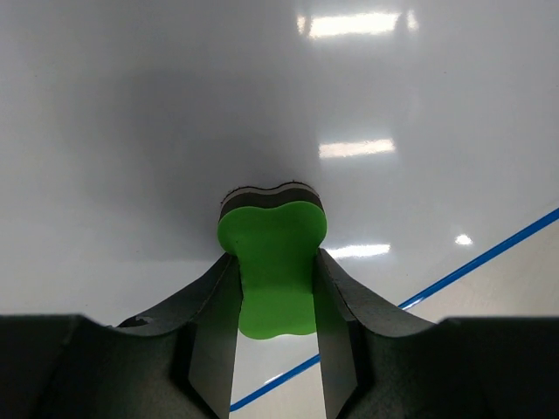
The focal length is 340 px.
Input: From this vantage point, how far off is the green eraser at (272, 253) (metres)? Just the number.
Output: 0.132
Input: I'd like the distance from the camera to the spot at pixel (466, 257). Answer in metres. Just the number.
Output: 0.165
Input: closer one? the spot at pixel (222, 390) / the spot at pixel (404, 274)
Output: spot at pixel (222, 390)
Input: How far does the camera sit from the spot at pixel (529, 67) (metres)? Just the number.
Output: 0.118
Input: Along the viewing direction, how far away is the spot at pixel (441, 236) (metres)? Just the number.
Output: 0.156
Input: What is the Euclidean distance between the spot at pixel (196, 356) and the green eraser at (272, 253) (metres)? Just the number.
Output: 0.067
